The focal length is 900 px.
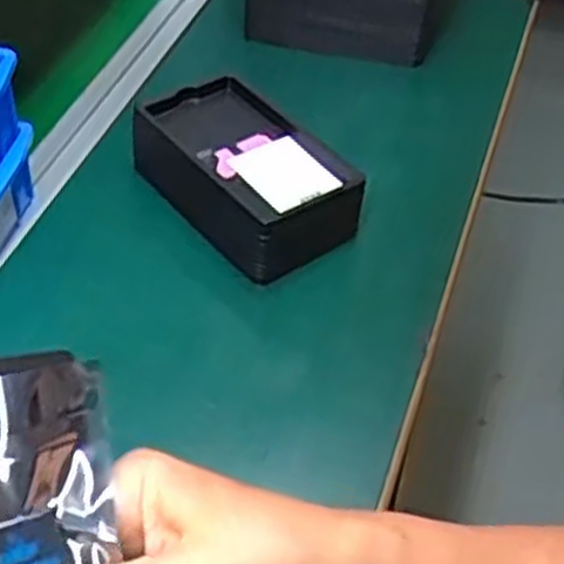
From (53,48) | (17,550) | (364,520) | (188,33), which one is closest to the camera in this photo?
(17,550)

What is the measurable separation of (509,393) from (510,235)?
30.6 centimetres

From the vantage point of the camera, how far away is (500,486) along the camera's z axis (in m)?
1.428

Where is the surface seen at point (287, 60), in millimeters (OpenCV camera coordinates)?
(5, -206, 840)

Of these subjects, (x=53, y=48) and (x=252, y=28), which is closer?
(x=252, y=28)

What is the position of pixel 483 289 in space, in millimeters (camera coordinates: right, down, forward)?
(284, 10, 1297)

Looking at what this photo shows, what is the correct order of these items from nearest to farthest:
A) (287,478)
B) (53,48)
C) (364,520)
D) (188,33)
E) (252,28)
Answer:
(364,520)
(287,478)
(252,28)
(188,33)
(53,48)

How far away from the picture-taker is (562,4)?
1892 millimetres

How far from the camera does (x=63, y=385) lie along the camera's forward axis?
32.2 centimetres

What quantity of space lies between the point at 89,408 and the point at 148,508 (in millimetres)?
43

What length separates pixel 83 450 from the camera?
12.90 inches

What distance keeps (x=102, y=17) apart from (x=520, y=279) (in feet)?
2.225

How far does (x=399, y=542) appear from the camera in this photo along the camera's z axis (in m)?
0.345

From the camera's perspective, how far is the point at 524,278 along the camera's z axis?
1303 millimetres

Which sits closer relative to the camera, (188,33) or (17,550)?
(17,550)

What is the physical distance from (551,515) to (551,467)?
0.076m

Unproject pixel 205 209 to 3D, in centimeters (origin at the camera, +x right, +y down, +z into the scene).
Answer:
(-5.3, -5.0, 61.7)

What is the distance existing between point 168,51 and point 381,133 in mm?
240

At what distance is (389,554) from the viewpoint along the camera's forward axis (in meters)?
0.340

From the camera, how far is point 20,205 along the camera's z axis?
64.8 cm

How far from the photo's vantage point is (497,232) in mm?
1217

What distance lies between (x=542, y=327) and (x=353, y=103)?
2.021ft

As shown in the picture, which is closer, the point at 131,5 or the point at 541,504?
the point at 131,5
